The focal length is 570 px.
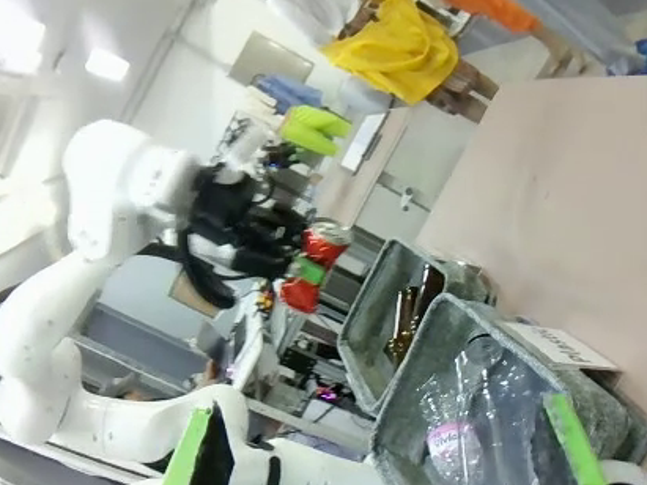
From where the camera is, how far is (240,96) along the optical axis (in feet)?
19.059

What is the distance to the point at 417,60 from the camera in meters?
2.411

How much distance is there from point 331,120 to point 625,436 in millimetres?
5428

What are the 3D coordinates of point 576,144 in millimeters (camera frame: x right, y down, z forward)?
(336, -134, 703)

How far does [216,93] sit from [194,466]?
234.81 inches

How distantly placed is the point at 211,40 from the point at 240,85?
603 mm

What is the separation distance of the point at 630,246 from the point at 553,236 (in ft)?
0.472

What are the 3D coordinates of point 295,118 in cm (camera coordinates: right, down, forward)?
(-29.7, -125.8, 572.3)

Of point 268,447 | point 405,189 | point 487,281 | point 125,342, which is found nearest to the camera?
point 487,281

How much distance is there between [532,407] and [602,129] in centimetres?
36.8

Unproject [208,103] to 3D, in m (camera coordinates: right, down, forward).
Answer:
(-1.204, -1.447, 5.747)

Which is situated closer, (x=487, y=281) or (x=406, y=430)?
(x=406, y=430)

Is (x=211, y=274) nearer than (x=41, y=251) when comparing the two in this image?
Yes

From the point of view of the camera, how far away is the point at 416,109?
2.593m

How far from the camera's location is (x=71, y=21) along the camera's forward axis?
11.128ft

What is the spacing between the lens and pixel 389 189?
8.733 feet

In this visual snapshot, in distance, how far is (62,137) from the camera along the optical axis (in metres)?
4.193

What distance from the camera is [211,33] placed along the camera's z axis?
226.87 inches

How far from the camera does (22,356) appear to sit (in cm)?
72.9

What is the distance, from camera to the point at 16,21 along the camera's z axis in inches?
108.16

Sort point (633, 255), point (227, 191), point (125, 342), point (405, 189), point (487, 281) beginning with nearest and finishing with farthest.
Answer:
1. point (633, 255)
2. point (227, 191)
3. point (487, 281)
4. point (405, 189)
5. point (125, 342)

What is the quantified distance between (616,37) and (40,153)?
12.561 ft

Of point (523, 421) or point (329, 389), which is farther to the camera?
point (329, 389)
